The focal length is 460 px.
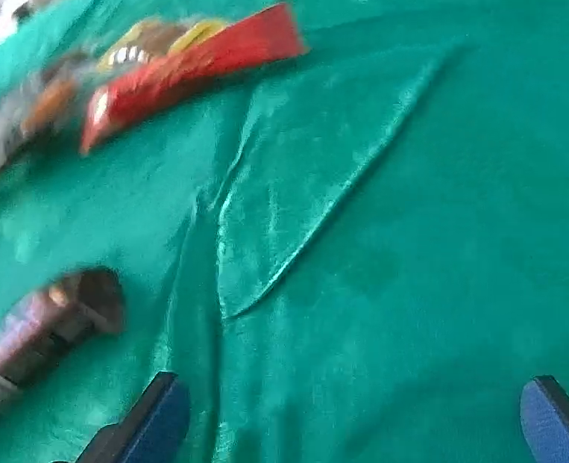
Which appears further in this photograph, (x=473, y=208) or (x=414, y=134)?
(x=414, y=134)

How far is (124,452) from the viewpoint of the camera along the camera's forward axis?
79 mm

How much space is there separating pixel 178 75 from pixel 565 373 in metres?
0.218

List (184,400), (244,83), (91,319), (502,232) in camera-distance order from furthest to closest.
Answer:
(244,83) → (91,319) → (502,232) → (184,400)

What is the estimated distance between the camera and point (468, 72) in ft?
0.633

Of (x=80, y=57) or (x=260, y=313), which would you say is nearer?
(x=260, y=313)

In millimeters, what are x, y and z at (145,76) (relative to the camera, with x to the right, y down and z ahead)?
(-77, -83, 233)

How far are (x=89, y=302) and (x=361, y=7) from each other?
0.222m

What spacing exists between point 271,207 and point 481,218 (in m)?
0.079

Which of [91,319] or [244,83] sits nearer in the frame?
[91,319]

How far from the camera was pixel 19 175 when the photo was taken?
0.889 ft

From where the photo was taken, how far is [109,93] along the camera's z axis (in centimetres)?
24.0

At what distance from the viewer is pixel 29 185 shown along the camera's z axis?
0.258 meters

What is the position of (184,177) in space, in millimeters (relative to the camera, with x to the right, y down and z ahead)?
(-46, -25, 207)

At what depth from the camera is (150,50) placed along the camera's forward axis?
30.0 centimetres

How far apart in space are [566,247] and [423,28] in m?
0.150

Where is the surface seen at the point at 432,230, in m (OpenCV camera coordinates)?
(0.050, -0.001, 0.150)

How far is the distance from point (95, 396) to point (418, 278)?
0.123 meters

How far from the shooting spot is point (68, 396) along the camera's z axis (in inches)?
6.21

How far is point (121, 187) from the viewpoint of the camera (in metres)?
0.219

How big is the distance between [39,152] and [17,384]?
0.561 ft

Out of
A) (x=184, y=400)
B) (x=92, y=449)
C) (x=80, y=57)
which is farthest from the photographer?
(x=80, y=57)

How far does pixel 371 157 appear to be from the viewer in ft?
0.586
